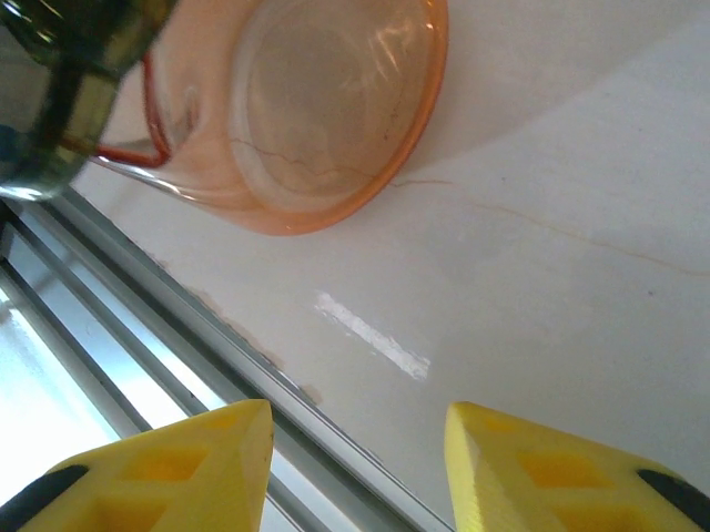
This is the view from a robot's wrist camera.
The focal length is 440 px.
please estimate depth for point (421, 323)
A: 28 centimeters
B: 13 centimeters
B
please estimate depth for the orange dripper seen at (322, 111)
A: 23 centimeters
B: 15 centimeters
B
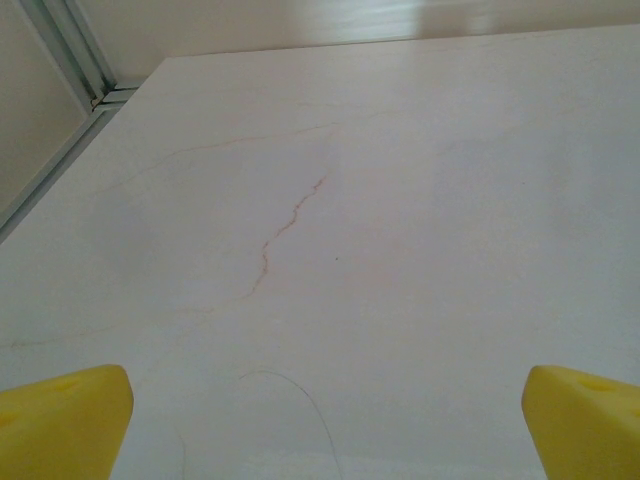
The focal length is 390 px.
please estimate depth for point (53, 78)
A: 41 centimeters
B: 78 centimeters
A
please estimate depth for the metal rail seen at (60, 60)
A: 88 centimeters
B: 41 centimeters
B
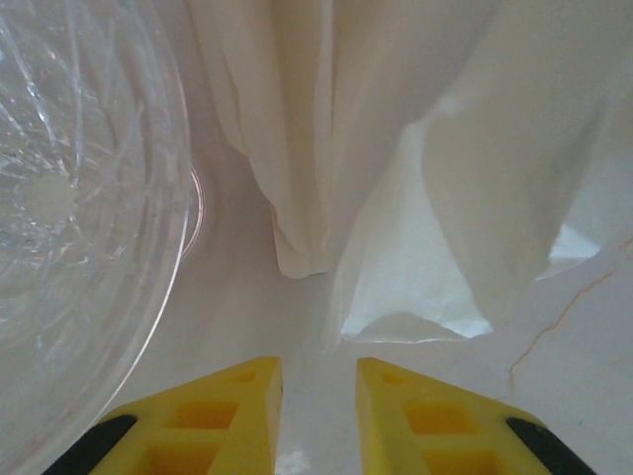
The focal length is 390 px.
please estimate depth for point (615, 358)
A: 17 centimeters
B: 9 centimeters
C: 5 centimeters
A
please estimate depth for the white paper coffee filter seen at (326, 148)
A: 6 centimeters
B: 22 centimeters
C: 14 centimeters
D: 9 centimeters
C
